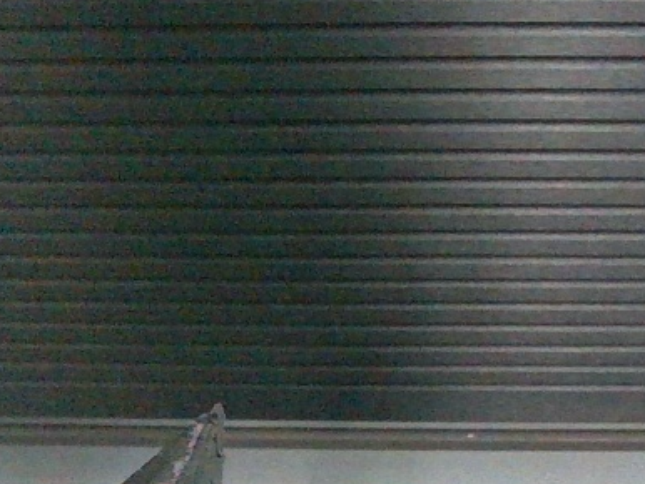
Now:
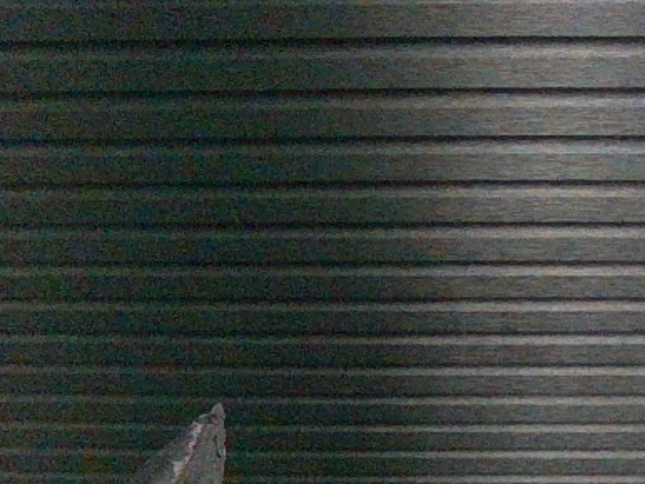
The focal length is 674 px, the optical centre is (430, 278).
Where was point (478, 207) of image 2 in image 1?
[477, 133]
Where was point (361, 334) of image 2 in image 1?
[391, 231]
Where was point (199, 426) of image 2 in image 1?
on the gripper
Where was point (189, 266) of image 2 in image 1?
[269, 177]
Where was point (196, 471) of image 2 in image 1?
on the gripper
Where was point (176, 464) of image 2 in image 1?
on the gripper
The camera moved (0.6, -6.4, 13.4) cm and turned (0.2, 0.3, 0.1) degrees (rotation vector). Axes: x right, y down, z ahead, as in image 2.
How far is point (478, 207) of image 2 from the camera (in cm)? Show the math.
Match in image 1: (477, 133)
Lens distortion: small
With the camera's turn undone = (477, 133) rotated by (-0.2, -0.3, -0.1) degrees = (473, 135)
Shift in y = 135 - 207 = -72 px
Pixels from centre = 135 - 278 = -143 px
Depth = (focal length · move down - pixels from centre · move ahead) / shift = (674 · (-6.4) - (-143) · 13.4) / (-72) = (-4313.6 - (-1916.2)) / (-72) = -2397.4 / (-72) = 33.3 cm
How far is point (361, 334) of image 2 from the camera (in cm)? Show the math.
Match in image 1: (391, 231)
Lens distortion: small
With the camera's turn undone = (391, 231) rotated by (-0.2, -0.3, -0.1) degrees = (387, 233)
Shift in y = 233 - 334 = -101 px
Pixels from centre = 233 - 278 = -45 px
Depth = (focal length · move down - pixels from centre · move ahead) / shift = (674 · (-6.4) - (-45) · 13.4) / (-101) = (-4313.6 - (-603)) / (-101) = -3710.6 / (-101) = 36.7 cm
